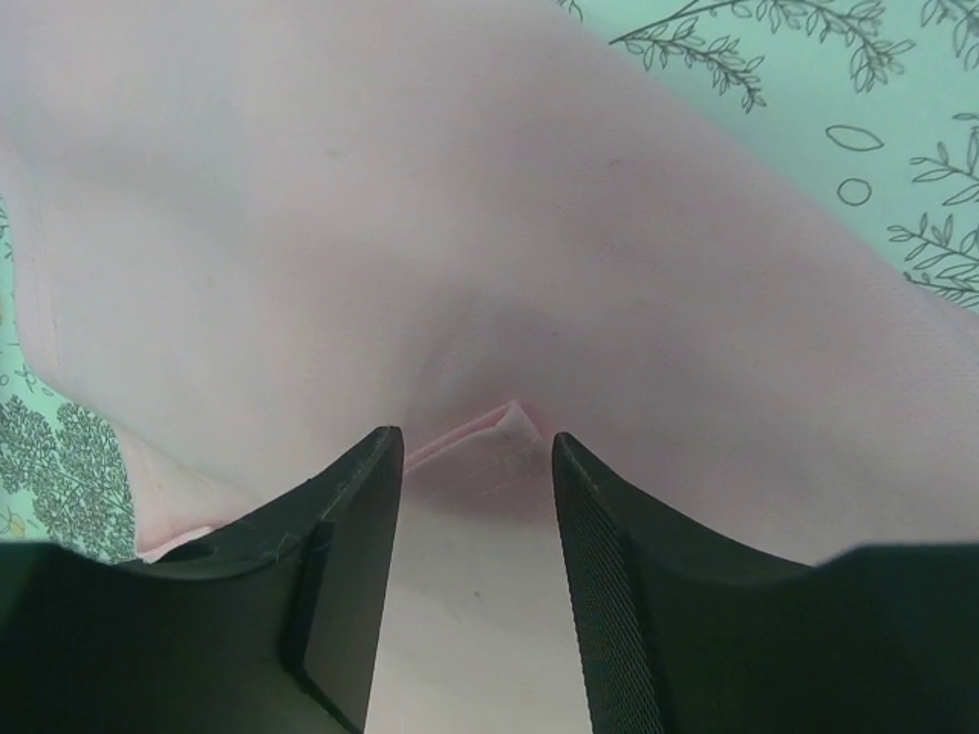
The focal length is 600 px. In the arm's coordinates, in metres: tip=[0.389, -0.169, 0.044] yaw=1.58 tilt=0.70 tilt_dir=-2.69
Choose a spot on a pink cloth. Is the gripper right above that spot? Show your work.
Pink cloth: pixel (308, 225)
Spot straight below the gripper: (504, 413)
Offset right in the picture: about -0.066 m
Offset up in the picture: about 0.052 m
Picture right, in the arm's axes = (cos(yaw), sin(yaw)) = (cos(1.58), sin(1.58)) = (-0.009, 1.000)
Picture up, in the arm's axes = (-sin(yaw), cos(yaw)) = (-1.000, -0.009)
Move = offset right * picture right + offset up * picture up = -0.066 * (-0.009, 1.000) + 0.052 * (-1.000, -0.009) = (-0.051, -0.066) m
Goal = tip + move = (0.389, -0.169) + (-0.051, -0.066) = (0.338, -0.235) m
Distance to move = sqrt((-0.051)^2 + (-0.066)^2) = 0.083 m
Lined up (within 0.02 m)? 0.083 >= 0.02, so no
